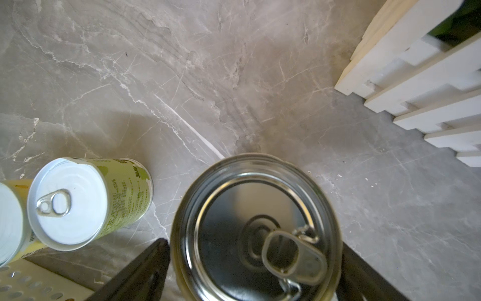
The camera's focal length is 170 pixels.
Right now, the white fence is 171 millimetres from the gripper tips.
